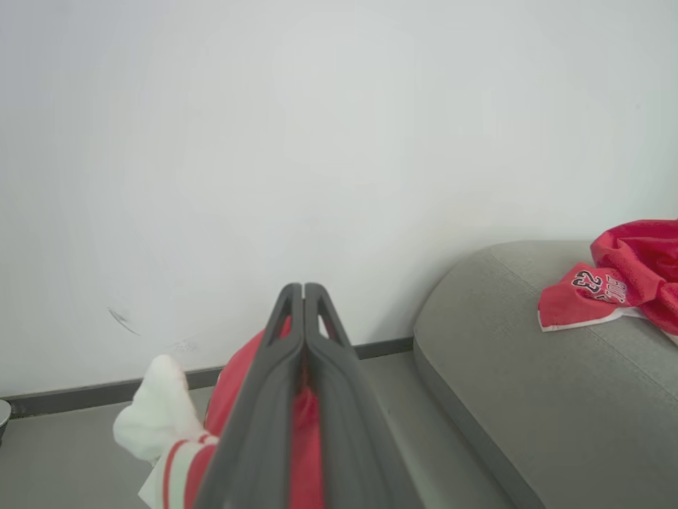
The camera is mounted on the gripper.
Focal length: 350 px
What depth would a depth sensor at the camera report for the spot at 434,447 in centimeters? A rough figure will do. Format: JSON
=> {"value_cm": 61}
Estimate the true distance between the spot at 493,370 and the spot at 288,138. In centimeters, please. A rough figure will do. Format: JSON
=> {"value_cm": 45}
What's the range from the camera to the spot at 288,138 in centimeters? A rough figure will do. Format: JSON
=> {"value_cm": 39}
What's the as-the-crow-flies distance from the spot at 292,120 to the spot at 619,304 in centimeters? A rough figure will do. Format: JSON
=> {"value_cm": 45}
